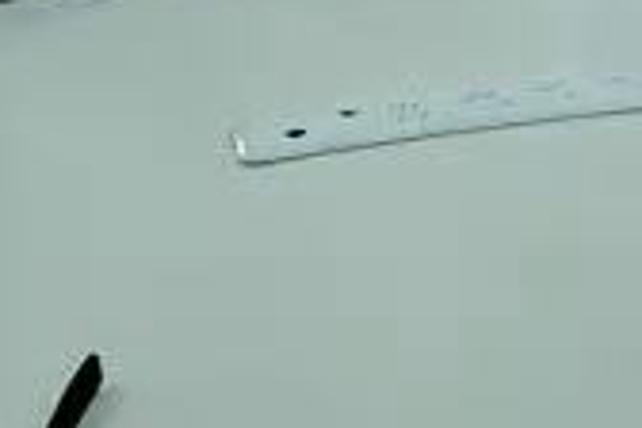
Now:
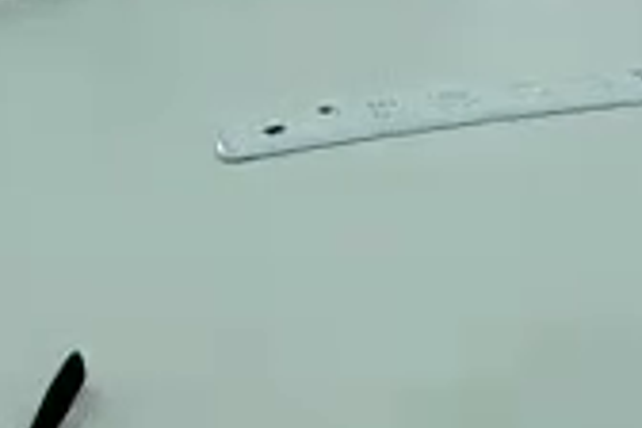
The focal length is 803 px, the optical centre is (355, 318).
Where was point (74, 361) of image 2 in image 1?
[91, 363]
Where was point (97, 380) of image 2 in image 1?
[115, 381]
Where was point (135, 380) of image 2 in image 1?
[154, 380]
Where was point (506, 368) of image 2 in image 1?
[529, 371]
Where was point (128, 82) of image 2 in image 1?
[152, 83]
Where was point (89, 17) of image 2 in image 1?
[114, 19]
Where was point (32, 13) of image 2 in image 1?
[57, 15]
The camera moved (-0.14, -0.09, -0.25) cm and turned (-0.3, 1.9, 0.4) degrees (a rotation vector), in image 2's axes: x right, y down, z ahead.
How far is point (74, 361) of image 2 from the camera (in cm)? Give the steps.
Match in image 1: (91, 363)
Lens distortion: too large to triangulate
Depth by eye: about 23.6 cm
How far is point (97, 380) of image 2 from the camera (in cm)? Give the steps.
Match in image 1: (115, 381)
Lens distortion: too large to triangulate
Depth by eye: about 24.8 cm
